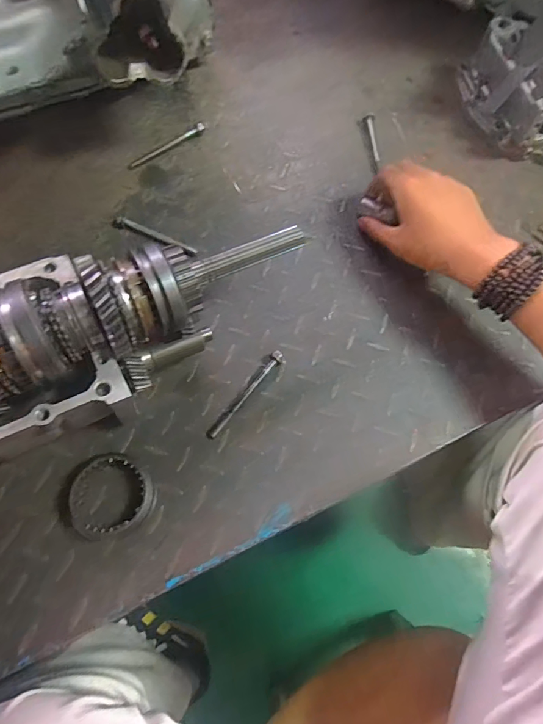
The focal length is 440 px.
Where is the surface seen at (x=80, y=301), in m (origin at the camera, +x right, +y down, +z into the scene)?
(-0.136, -0.043, 0.314)

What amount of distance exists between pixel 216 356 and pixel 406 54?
518 millimetres

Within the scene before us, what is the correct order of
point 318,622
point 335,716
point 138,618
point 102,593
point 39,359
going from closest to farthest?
point 39,359
point 102,593
point 335,716
point 138,618
point 318,622

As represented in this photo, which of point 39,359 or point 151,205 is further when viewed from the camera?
point 151,205

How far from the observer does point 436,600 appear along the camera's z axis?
0.926 m

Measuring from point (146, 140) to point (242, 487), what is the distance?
44.3 centimetres

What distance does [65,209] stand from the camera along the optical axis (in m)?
0.513

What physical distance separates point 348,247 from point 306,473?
0.840 feet

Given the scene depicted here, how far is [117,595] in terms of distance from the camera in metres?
0.363

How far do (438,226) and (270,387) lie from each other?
0.711ft

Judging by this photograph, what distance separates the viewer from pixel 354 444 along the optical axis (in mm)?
409

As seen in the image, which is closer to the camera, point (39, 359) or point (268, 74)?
point (39, 359)

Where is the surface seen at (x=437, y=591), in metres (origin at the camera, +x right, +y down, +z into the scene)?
(0.352, 0.486, 0.932)

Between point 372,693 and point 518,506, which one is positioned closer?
point 518,506

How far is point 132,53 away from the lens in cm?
47.4

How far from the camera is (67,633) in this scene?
352mm

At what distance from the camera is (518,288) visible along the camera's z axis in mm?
368

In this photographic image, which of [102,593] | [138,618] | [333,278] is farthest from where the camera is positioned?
[138,618]

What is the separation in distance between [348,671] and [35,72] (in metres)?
0.763

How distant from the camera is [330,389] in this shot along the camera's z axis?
0.433 m

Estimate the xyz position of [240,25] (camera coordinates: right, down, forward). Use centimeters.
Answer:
(-4.5, -48.4, 63.3)

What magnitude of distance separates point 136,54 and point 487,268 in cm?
42.9

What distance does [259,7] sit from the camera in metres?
0.648
